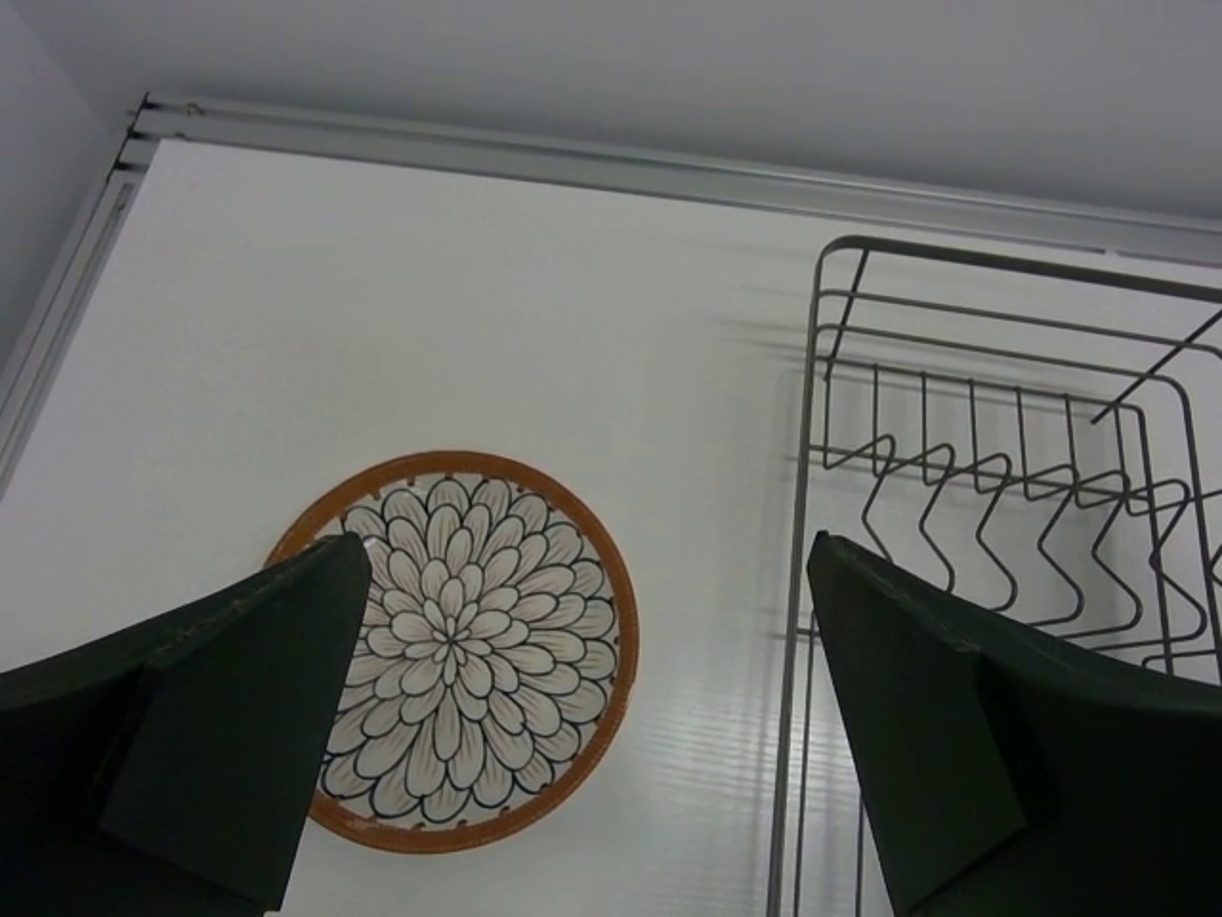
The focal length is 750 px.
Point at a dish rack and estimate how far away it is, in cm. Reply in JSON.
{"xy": [1007, 434], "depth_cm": 47.6}
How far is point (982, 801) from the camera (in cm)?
8.0
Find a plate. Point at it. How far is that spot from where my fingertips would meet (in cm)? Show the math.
Where the fingertips would meet: pixel (584, 553), depth ≈ 14.9 cm
Plate: pixel (493, 660), depth ≈ 40.8 cm
Forward = object depth - fingertip depth = 40.8 - 14.9 = 25.9 cm
Right of the fingertips ≈ -6.1 cm
Down from the fingertips ≈ 9.1 cm
Total distance = √(forward² + right² + down²) = √(25.9² + (-6.1)² + 9.1²) = 28.1 cm
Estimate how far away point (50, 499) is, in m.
0.440
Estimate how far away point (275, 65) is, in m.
0.559
